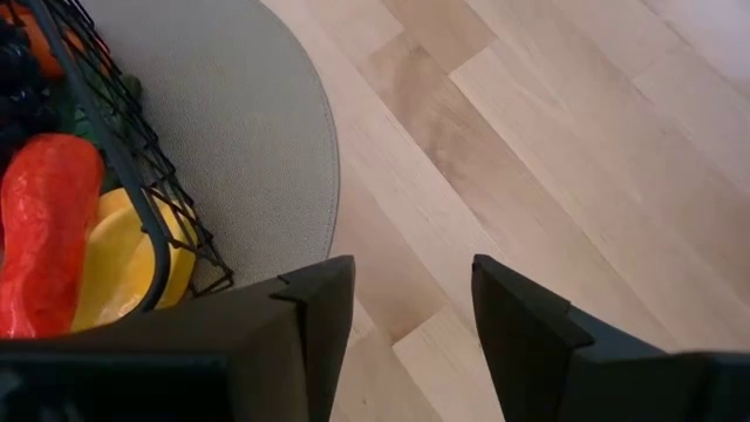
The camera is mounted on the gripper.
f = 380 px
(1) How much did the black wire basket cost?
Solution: I can't tell the basket's price from this photo.
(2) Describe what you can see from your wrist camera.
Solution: A black wire basket holding colourful items, including a long red one and a yellow one, sits at the left on a grey surface with a rounded edge. Light wooden flooring fills most of the rest of the view. My two dark gripper jaws are visible along the bottom.
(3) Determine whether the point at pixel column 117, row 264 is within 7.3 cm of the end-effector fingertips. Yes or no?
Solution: No
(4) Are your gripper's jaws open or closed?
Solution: Open, with nothing between them.
